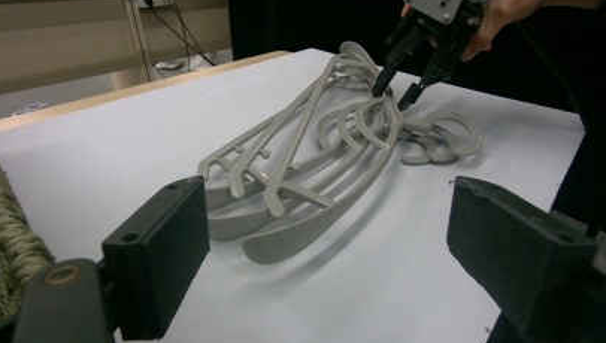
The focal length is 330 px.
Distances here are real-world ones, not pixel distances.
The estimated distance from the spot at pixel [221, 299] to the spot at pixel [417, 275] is one hundred thirty-five millimetres.
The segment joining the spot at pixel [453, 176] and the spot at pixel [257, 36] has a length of one thousand four hundred twenty millimetres.
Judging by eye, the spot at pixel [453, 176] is three hundred twenty-four millimetres from the camera.
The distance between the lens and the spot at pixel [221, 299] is two hundred ten millimetres.
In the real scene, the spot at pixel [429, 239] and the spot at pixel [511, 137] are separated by two hundred twenty-two millimetres, point to point.
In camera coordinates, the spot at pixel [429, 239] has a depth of two hundred fifty-six millimetres.
